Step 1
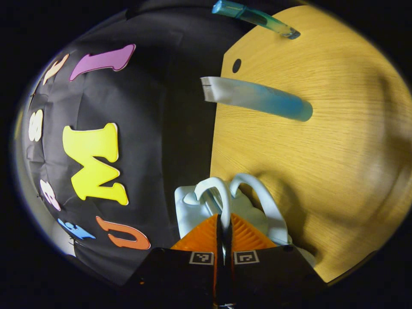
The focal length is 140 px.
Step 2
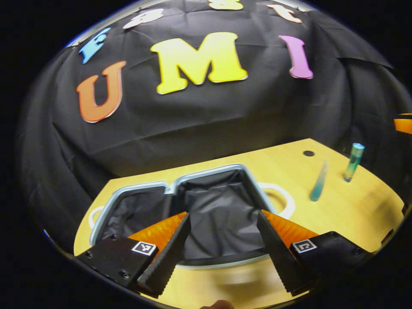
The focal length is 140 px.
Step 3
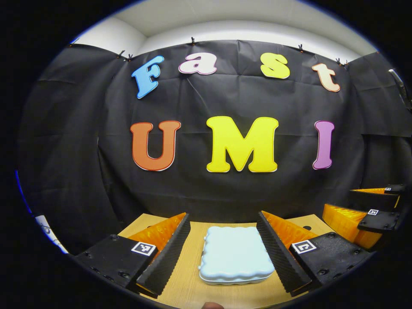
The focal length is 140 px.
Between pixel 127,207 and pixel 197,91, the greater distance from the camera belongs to pixel 127,207.
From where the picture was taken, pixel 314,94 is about 52.9 cm away.
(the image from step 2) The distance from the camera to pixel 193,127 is 51.4 cm.
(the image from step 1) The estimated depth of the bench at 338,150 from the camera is 10.4 cm.
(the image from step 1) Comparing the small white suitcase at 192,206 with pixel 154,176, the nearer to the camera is the small white suitcase at 192,206.
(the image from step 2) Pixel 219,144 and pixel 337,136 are 69.0 cm apart.
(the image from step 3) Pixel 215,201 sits 63.2 cm from the camera.
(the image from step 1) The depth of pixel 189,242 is 8.2 cm.
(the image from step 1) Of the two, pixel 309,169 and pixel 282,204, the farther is pixel 282,204.
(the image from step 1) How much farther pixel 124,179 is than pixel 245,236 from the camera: 35.6 cm.
